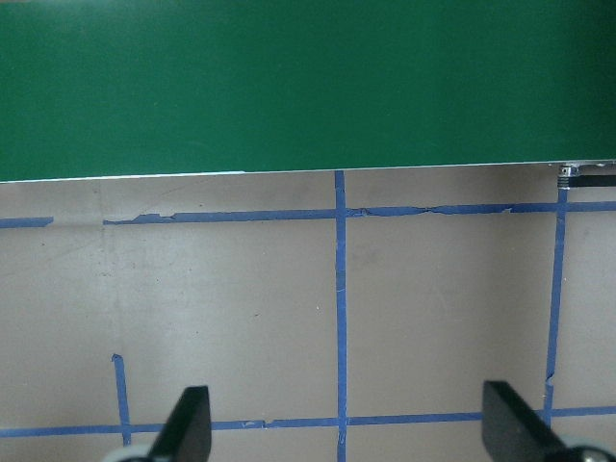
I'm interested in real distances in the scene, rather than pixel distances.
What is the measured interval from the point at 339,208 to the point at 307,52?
16.2 cm

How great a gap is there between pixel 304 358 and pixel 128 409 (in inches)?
8.17

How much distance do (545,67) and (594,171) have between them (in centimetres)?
11.2

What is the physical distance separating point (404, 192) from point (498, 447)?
358 millimetres

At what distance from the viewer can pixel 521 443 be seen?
0.387ft

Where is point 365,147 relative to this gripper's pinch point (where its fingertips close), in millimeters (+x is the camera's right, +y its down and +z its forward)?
(36, -130, 229)

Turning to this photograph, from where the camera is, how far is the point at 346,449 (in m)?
0.519

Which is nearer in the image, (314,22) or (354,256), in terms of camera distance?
(314,22)

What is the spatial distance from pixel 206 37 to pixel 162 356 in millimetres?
333

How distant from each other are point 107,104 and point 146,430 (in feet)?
1.181

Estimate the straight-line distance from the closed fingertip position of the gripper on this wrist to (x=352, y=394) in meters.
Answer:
0.372

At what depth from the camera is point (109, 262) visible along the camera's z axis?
1.562 feet

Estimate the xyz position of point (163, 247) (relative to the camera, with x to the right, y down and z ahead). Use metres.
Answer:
(-0.156, 0.018, 0.475)

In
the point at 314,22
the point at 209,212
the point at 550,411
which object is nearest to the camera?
the point at 314,22

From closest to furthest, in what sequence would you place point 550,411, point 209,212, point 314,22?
point 314,22 → point 209,212 → point 550,411

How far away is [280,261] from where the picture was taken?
1.577 ft

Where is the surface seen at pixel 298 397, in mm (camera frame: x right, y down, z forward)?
(-13, 188, 507)

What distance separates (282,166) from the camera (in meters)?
0.389

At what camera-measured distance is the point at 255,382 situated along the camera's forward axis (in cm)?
50.3

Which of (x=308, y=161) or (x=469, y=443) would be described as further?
(x=469, y=443)

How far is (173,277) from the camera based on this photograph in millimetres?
481

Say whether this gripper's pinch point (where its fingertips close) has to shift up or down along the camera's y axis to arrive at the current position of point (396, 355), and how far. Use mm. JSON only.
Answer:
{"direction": "down", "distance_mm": 82}

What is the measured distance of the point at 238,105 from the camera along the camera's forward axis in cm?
38.2

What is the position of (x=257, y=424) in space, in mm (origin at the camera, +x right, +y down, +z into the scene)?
(-60, 222, 511)

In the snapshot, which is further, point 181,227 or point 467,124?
point 181,227

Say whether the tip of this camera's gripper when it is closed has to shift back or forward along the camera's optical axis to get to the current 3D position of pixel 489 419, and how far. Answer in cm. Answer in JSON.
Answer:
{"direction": "back", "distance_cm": 2.1}

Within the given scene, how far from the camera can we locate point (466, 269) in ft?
1.599
